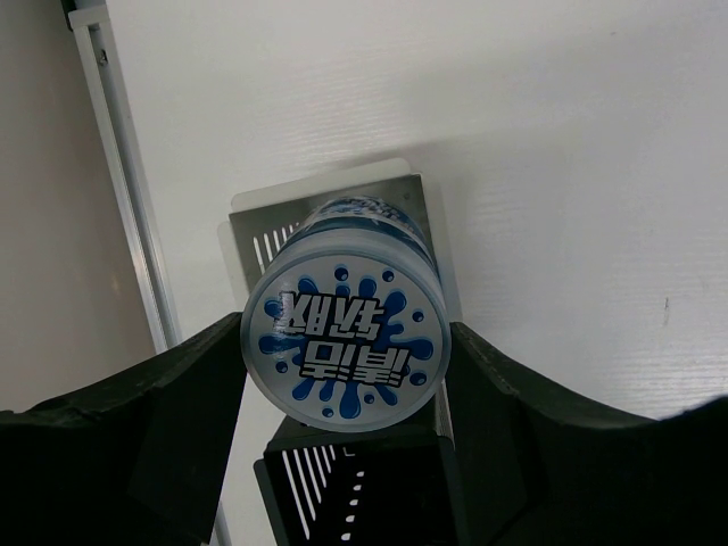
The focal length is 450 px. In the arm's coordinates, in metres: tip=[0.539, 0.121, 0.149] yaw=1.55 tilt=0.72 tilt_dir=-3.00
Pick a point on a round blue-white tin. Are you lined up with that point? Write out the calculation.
Round blue-white tin: pixel (345, 330)
Where the gripper would land if lowered straight down: (345, 327)
Gap right in the picture: about 0.004 m
Gap up in the picture: about 0.005 m
Picture right, in the arm's axes = (cos(yaw), sin(yaw)) = (cos(1.55), sin(1.55)) = (0.021, 1.000)
Picture up, in the arm's axes = (-sin(yaw), cos(yaw)) = (-1.000, 0.021)
Move = gap right * picture right + gap up * picture up = 0.004 * (0.021, 1.000) + 0.005 * (-1.000, 0.021) = (-0.005, 0.004) m
New position = tip + move = (0.539, 0.121) + (-0.005, 0.004) = (0.534, 0.125) m
Distance to move = sqrt((-0.005)^2 + 0.004^2) = 0.006 m
Lined up (within 0.02 m)? 0.006 < 0.02, so yes
